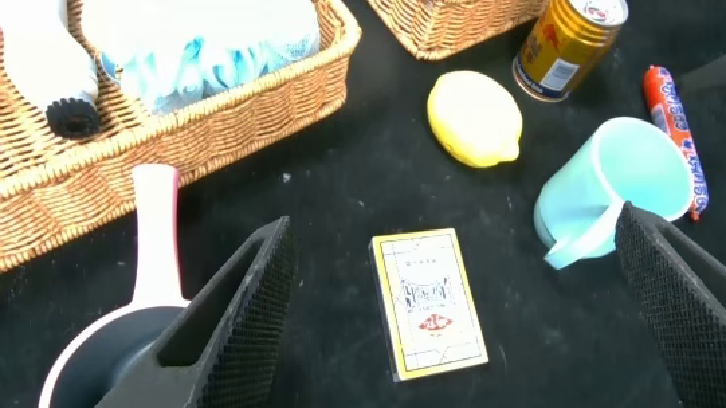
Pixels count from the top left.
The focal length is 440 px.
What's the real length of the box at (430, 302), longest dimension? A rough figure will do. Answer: 10 cm
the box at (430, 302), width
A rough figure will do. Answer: 6 cm
